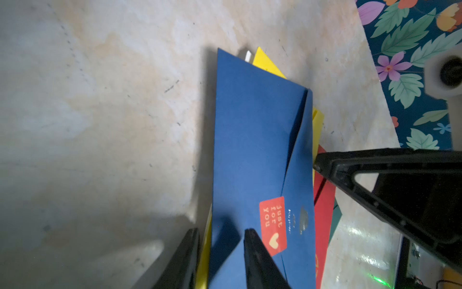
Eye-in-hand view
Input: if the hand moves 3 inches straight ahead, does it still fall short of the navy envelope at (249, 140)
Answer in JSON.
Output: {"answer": false}
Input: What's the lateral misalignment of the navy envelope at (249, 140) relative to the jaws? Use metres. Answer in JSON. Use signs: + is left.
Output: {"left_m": -0.017}
